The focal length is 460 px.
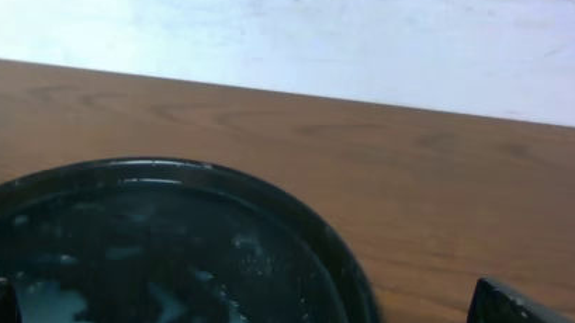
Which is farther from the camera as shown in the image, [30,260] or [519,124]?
[519,124]

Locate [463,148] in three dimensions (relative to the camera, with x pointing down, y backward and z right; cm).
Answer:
(-1.5, -51.1, 18.6)

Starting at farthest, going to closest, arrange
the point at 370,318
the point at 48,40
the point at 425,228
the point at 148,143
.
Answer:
the point at 48,40
the point at 148,143
the point at 425,228
the point at 370,318

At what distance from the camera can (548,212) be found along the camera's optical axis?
0.42 m

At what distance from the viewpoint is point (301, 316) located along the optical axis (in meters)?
0.30

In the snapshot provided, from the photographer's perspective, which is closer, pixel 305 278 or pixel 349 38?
pixel 305 278

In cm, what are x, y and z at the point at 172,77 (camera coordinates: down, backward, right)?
(-12.6, -66.7, -17.3)

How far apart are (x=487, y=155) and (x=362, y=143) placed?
0.418ft

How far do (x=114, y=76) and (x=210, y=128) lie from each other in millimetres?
236

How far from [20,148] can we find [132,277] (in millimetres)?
264

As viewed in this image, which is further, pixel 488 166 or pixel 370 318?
pixel 488 166

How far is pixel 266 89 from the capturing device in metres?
0.64

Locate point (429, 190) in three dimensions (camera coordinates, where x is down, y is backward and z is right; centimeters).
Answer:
(2.6, -44.1, 13.0)

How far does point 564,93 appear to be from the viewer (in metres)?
0.55

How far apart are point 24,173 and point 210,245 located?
23.0 cm

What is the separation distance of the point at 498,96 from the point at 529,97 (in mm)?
32

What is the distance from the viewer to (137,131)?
52.4cm

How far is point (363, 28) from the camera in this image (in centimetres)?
56.6

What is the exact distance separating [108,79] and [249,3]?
246mm

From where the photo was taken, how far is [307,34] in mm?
587

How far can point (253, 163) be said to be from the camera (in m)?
0.47

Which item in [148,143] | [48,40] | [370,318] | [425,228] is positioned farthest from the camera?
[48,40]

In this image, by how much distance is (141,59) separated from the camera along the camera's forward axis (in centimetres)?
66.5
